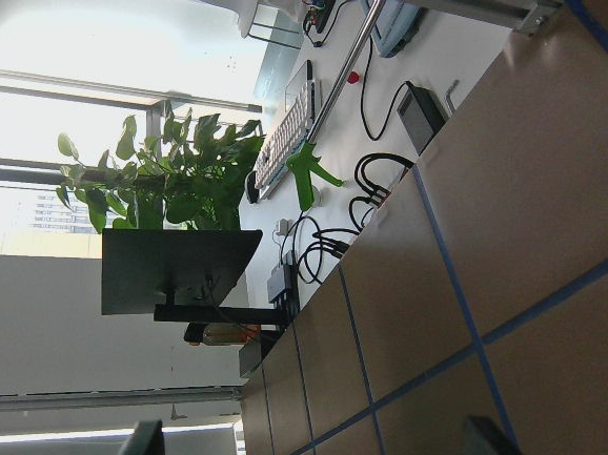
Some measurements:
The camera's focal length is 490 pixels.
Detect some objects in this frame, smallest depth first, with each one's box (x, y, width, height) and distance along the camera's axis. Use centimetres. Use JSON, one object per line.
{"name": "black power adapter", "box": [398, 83, 47, 71], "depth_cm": 68.5}
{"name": "black computer monitor", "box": [101, 229, 161, 86], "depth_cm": 106.1}
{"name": "white keyboard", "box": [254, 81, 62, 118], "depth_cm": 120.0}
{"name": "plastic bottle", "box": [203, 323, 58, 23], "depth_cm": 139.5}

